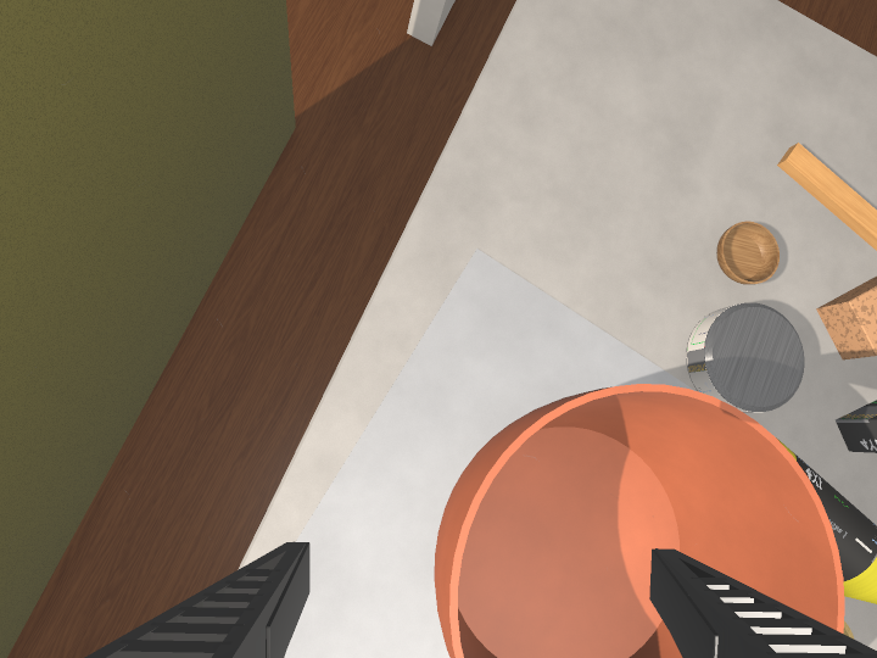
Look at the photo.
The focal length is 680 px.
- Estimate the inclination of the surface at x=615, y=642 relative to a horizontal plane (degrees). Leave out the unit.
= 0
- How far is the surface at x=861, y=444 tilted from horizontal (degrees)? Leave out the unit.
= 90
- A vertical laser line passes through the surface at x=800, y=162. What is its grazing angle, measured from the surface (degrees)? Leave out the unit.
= 89
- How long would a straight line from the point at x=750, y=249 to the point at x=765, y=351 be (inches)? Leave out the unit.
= 3.8
